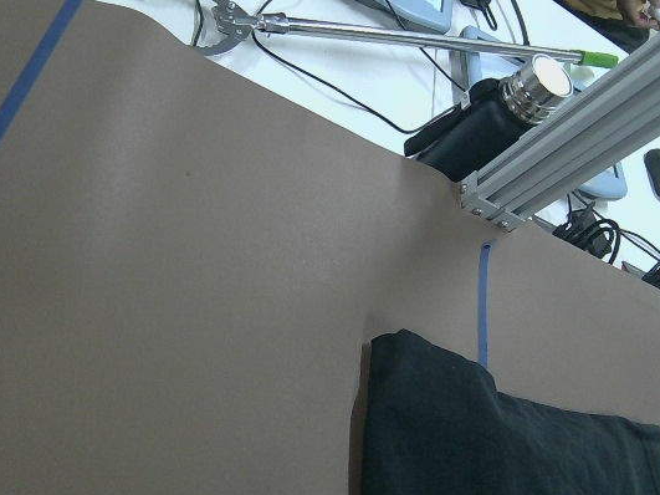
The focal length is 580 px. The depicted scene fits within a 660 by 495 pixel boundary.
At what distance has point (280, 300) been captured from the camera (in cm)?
41.7

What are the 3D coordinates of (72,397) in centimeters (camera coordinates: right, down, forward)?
(-14.4, 8.4, 32.3)

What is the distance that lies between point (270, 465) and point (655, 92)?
37.0cm

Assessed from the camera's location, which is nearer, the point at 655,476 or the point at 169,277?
the point at 169,277

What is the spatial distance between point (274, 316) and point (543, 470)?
256 millimetres

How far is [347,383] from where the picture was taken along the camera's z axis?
414 millimetres

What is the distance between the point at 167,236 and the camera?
0.394 m

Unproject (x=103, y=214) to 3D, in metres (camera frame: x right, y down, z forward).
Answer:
(-0.147, -0.021, 0.379)

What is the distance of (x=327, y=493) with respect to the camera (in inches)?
14.63

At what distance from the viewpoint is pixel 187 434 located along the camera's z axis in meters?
0.345

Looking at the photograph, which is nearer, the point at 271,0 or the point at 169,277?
the point at 169,277

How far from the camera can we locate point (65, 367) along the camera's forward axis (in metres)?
0.328

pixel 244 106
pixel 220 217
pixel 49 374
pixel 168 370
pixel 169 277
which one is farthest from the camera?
pixel 244 106

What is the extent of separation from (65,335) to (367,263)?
232mm

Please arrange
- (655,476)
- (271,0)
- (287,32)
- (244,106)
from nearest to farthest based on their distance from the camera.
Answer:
1. (244,106)
2. (655,476)
3. (287,32)
4. (271,0)

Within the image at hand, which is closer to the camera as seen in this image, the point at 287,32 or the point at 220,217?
the point at 220,217

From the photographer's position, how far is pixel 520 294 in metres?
0.548

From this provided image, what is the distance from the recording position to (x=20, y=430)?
30.4 cm

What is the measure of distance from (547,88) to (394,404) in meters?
0.296

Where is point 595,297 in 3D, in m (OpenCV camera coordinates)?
(0.279, 0.053, 0.604)

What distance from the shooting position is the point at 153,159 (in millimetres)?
415

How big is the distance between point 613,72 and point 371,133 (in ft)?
1.050

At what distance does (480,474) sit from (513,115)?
0.307 m
